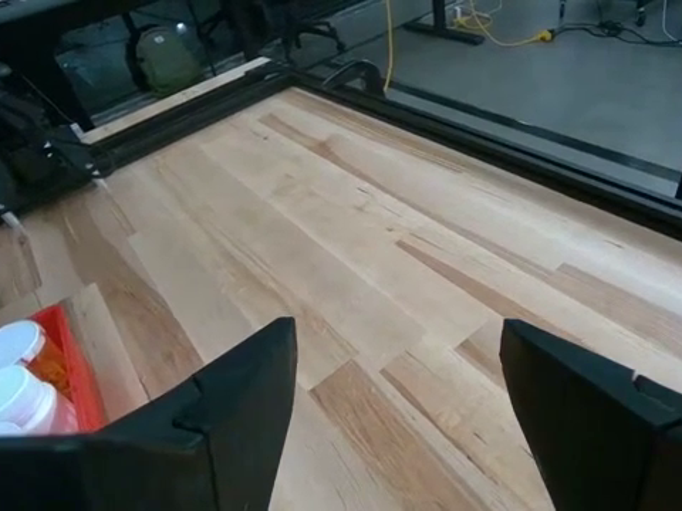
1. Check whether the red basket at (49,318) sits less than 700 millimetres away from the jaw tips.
yes
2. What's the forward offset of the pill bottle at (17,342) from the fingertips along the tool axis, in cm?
~15.4 centimetres
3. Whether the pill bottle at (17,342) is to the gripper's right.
no
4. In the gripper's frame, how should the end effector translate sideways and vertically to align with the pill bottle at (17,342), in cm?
left by 22.9 centimetres, down by 9.7 centimetres
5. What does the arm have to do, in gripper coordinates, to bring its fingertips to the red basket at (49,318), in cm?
left by 23.3 centimetres, down by 9.9 centimetres, forward by 18.9 centimetres
